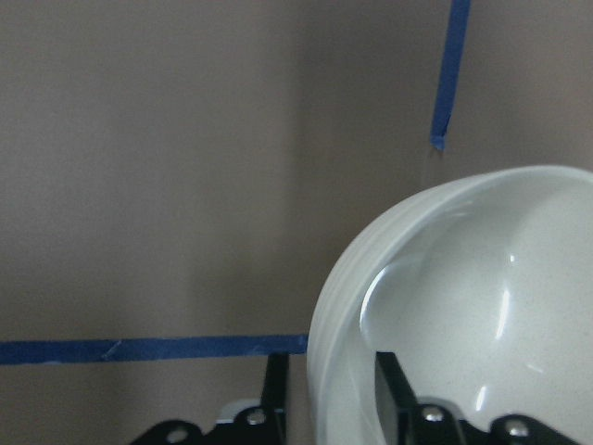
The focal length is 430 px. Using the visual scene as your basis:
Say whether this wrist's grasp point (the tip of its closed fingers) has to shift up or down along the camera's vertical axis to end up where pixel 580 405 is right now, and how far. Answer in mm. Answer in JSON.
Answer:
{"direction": "down", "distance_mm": 25}

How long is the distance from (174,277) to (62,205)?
0.169 feet

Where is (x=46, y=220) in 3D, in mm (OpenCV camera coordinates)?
(-97, -2, 164)

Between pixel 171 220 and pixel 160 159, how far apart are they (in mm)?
25

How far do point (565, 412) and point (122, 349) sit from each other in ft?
0.657

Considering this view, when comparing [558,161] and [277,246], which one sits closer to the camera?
[277,246]

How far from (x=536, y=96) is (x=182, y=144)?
174 mm

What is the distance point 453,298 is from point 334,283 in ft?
0.247

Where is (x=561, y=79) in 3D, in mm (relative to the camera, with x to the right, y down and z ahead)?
(134, -74, 217)

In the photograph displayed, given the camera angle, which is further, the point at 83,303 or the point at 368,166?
the point at 368,166

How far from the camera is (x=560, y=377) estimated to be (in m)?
0.199

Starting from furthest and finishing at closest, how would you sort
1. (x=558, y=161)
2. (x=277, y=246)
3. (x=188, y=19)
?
(x=558, y=161)
(x=277, y=246)
(x=188, y=19)

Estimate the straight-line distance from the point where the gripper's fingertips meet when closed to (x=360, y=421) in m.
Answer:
0.037

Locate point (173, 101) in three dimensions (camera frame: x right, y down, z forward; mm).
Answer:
(-49, -48, 169)

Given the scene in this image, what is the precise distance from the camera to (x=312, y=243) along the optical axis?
0.196m

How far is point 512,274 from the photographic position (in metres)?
0.209

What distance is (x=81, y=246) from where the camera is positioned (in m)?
0.170

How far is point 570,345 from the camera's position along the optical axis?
0.198m

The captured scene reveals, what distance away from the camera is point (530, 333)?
0.208 m

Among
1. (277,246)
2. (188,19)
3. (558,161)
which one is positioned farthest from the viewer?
(558,161)

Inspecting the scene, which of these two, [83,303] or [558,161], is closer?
[83,303]

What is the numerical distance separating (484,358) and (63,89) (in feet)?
0.725

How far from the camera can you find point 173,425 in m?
0.106

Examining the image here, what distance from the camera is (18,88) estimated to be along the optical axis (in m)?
0.154

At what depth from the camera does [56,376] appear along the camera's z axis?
176mm

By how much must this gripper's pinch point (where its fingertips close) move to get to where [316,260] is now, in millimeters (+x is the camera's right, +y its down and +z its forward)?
(-4, -40, 39)

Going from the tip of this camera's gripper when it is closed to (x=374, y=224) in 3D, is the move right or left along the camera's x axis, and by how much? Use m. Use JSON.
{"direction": "right", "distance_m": 0.022}
